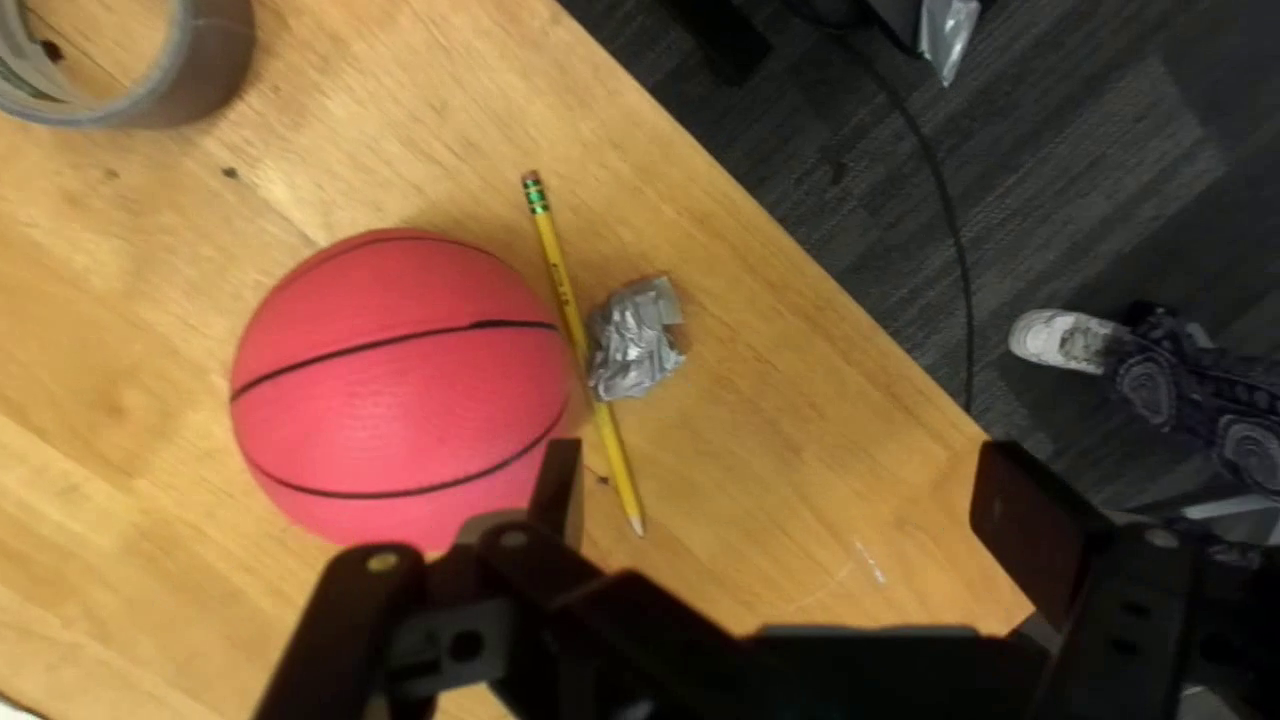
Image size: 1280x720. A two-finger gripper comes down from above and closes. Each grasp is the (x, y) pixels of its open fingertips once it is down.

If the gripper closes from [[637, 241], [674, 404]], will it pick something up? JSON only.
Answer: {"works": true}

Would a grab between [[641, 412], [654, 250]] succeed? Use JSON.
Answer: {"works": true}

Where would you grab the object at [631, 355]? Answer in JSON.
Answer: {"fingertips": [[553, 340], [717, 332]]}

